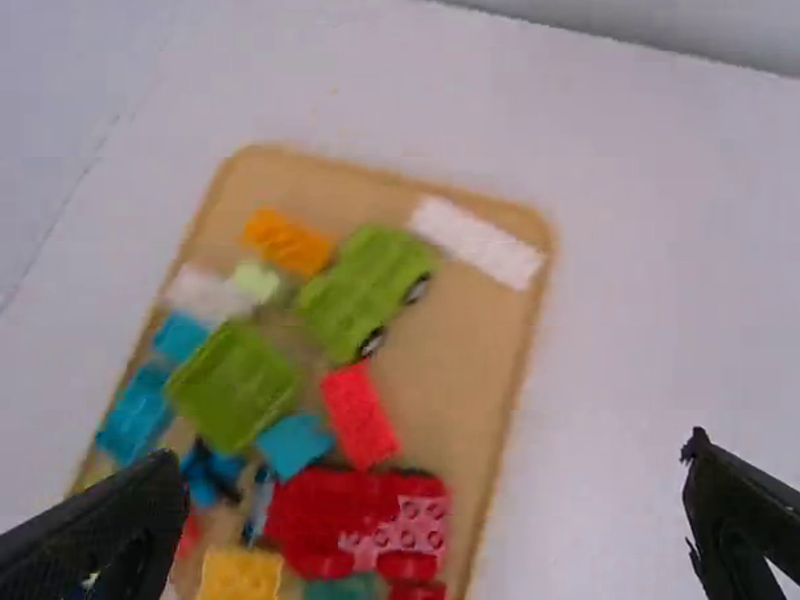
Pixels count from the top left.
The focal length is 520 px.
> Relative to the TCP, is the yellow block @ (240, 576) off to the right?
No.
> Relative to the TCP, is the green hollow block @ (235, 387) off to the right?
No.
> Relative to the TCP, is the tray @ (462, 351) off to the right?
Yes.
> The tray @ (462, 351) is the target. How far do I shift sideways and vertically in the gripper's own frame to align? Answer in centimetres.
The alignment correction needed for the tray @ (462, 351) in the gripper's frame is 1.9 cm to the right and 12.1 cm down.
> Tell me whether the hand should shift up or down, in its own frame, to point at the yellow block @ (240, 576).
To aim directly at the yellow block @ (240, 576), the end effector must shift, in its own frame, down.
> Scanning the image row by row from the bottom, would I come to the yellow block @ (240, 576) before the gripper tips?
Yes.
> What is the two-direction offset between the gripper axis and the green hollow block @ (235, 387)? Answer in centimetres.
It's 12.6 cm to the left and 12.7 cm down.
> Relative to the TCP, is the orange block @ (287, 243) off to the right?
No.
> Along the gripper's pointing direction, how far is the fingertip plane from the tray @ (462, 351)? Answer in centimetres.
The tray @ (462, 351): 22.8 cm.
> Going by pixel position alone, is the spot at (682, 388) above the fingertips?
Yes.
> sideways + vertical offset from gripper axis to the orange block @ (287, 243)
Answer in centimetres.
To line the gripper up with the orange block @ (287, 243) in its own frame, it should move 10.4 cm to the left and 5.9 cm down.
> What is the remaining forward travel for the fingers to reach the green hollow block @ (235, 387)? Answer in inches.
7.7 in in the pointing direction.
